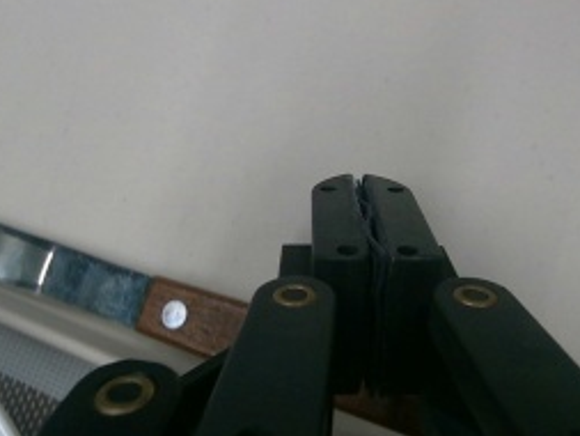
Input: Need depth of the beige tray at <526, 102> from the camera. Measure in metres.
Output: 0.113
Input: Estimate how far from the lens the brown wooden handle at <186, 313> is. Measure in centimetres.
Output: 10.8
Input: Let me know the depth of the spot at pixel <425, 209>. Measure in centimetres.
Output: 11.1
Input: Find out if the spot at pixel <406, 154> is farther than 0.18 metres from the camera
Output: no
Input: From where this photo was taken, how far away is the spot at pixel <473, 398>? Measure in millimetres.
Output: 60
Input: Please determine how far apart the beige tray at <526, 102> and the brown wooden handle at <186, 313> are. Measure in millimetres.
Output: 90
